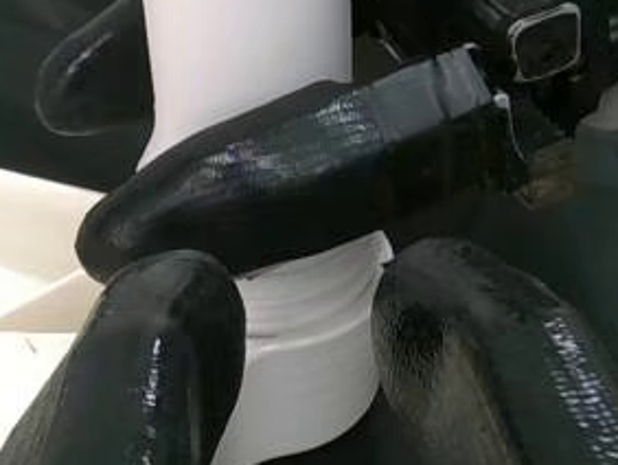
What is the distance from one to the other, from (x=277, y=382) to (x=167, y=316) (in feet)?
0.384

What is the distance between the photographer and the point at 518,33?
0.139 m

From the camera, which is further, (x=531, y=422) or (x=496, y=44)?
(x=496, y=44)

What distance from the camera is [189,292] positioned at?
0.282 feet

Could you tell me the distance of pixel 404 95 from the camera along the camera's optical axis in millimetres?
141

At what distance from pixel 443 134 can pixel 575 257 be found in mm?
138

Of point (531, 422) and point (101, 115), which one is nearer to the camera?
point (531, 422)

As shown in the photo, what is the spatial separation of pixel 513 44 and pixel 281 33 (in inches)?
1.50

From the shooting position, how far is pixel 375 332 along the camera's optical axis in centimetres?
10.8

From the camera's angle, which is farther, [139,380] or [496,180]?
[496,180]

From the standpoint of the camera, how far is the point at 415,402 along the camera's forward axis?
93mm

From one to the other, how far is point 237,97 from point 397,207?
0.034 metres

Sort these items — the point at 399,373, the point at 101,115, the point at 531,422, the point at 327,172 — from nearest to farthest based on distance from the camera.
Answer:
1. the point at 531,422
2. the point at 399,373
3. the point at 327,172
4. the point at 101,115

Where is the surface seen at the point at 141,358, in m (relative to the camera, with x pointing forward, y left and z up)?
(0.071, 0.014, -0.010)

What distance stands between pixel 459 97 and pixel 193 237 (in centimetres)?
4.7

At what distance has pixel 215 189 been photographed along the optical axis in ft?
0.457

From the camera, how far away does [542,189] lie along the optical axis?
6.06 inches

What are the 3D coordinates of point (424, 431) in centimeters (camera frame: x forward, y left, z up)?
(8.9, -1.1, -2.0)

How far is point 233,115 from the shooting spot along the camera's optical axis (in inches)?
6.14

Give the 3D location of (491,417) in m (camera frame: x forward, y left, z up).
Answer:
(0.068, -0.014, -0.014)

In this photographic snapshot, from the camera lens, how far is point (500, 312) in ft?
0.251

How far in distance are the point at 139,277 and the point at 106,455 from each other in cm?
3.0

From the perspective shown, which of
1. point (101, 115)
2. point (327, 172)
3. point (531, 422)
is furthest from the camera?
point (101, 115)
